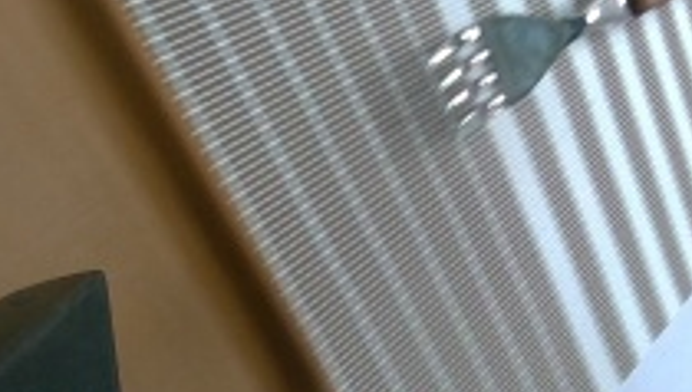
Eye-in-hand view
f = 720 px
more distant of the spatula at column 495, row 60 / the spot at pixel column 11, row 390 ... the spatula at column 495, row 60
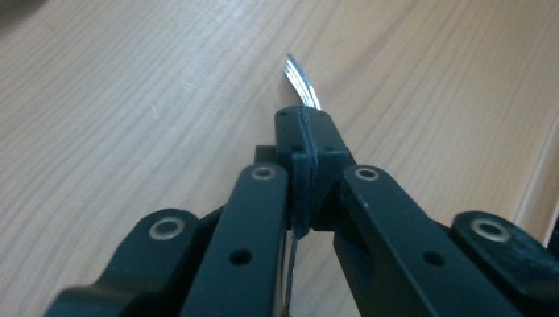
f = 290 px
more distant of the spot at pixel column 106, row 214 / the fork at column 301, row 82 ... the fork at column 301, row 82
